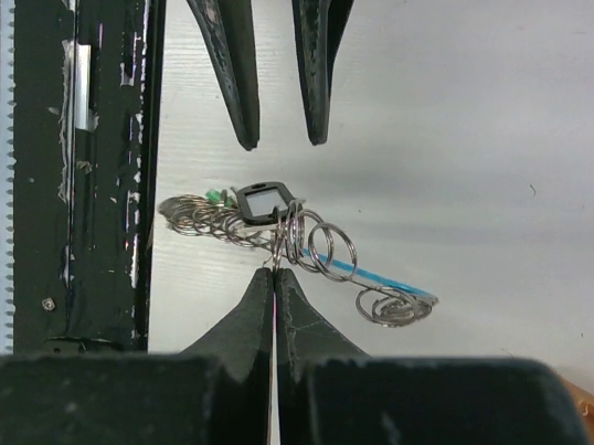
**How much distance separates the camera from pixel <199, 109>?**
35.4 cm

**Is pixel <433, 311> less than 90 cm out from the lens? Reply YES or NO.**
YES

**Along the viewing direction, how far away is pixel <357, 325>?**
36.1 cm

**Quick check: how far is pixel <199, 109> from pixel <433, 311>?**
25.5 cm

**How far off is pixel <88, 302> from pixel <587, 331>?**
41.7 cm

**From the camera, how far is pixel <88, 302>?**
36.7 cm

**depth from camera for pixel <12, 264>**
36.8 cm

